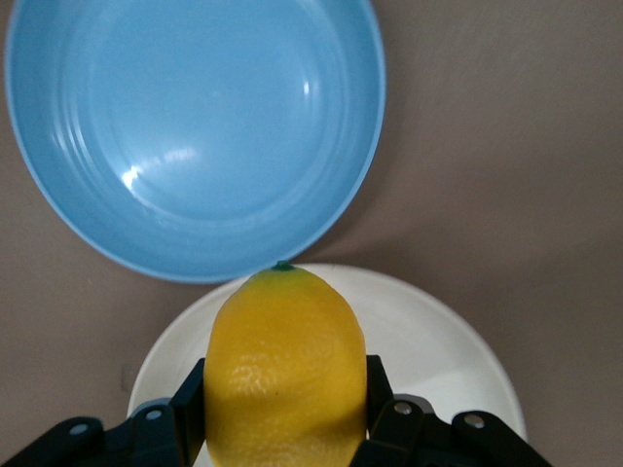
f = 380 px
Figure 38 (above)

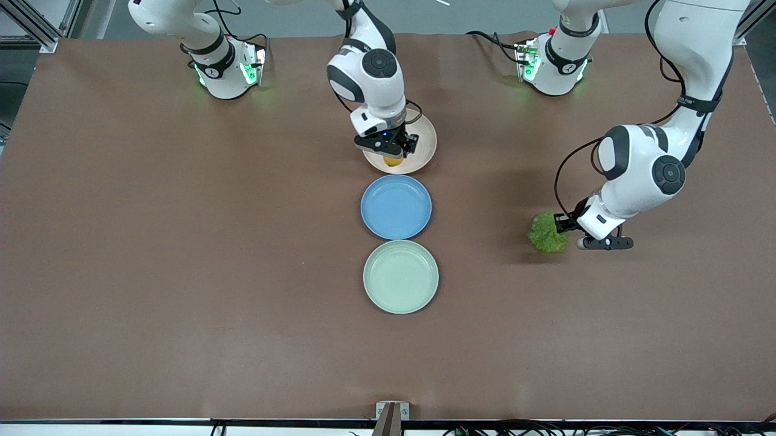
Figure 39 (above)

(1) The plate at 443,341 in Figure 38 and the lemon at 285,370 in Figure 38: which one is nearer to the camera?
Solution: the lemon
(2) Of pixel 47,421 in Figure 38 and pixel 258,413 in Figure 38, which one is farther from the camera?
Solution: pixel 47,421 in Figure 38
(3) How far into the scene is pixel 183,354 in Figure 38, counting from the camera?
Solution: 8 in
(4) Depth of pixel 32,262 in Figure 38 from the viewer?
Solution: 9 in
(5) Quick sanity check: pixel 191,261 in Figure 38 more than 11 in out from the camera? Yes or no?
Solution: no
